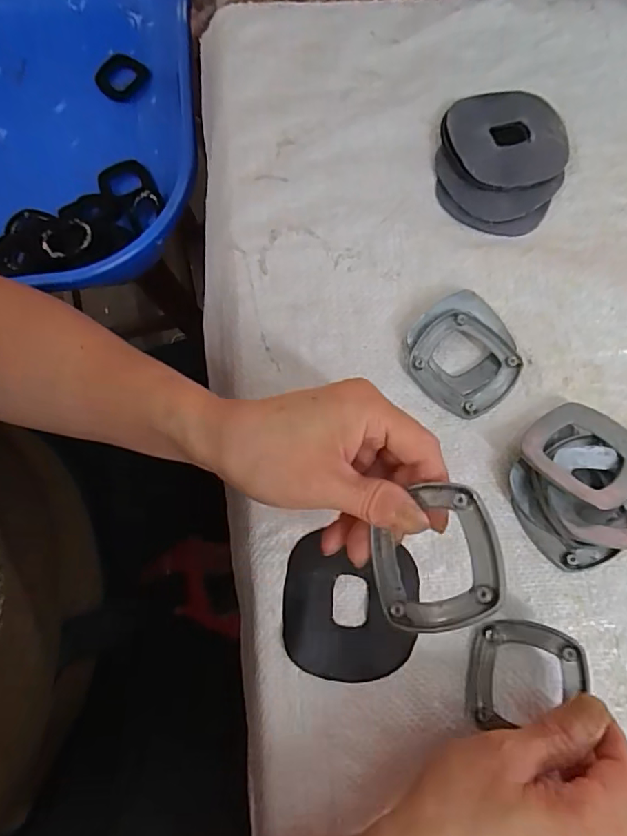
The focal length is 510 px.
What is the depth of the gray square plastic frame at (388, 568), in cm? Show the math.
Edges: (435, 483), (435, 633)
True size ≈ 6.6 cm
Size in the image = 633 - 483 = 150 px
Depth = focal length · true size / size in the image = 510 · 6.6 / 150 = 22.4 cm
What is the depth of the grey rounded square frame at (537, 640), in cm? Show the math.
Edges: (466, 677), (590, 677)
True size ≈ 6.5 cm
Size in the image = 590 - 466 = 124 px
Depth = focal length · true size / size in the image = 510 · 6.5 / 124 = 26.7 cm
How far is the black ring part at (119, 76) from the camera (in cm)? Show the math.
Edges: (104, 95), (139, 61)
True size ≈ 6.5 cm
Size in the image = √((139 - 104)² + (95 - 61)²) = 49 px
Depth = focal length · true size / size in the image = 510 · 6.5 / 49 = 67.7 cm
